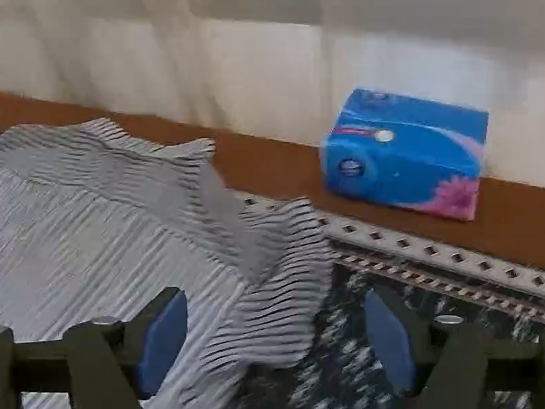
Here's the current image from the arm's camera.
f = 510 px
**Question:** Which side should I shove the blue tissue pack from, left or right, so it slides out of the frame across the more distant side edge?
**Answer:** Right

**Question:** If this picture were projected onto a translucent screen, which side would the blue tissue pack be on for someone watching from behind it: right or left?
**Answer:** Left

